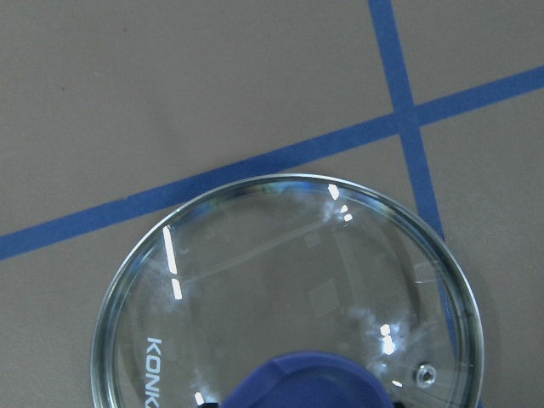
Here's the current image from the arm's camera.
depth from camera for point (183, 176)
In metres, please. 0.18 metres
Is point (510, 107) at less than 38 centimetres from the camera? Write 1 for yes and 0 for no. 1
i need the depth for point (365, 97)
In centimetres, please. 18 centimetres
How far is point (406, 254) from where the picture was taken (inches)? 8 inches
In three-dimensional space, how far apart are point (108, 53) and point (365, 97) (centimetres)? 11 centimetres
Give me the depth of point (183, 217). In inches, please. 7 inches
